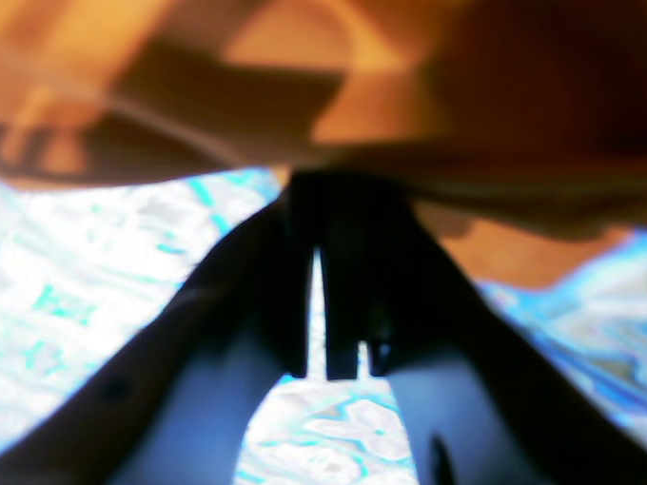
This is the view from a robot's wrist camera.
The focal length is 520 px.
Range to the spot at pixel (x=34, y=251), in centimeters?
22.5 centimeters
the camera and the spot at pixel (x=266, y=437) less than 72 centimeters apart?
yes
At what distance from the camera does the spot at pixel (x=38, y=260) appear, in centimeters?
23.0 centimeters
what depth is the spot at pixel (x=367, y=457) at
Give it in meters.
0.329 meters
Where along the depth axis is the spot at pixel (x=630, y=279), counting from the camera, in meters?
0.162 meters
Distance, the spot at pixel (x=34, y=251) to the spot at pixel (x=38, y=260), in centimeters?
0.6 centimeters
